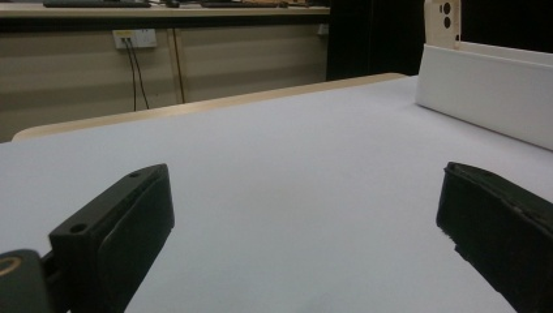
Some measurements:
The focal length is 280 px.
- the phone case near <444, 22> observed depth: 44.5 cm
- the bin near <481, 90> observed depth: 37.7 cm
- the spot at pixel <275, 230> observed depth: 22.2 cm
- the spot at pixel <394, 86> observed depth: 55.4 cm
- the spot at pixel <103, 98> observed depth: 129.0 cm
